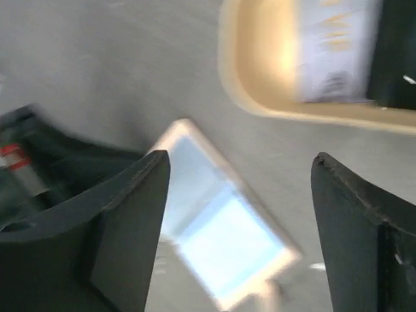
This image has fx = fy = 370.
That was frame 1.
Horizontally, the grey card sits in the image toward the right.
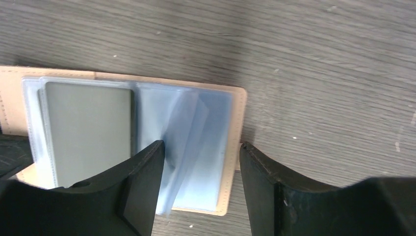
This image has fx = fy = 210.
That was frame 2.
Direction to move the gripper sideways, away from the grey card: right.
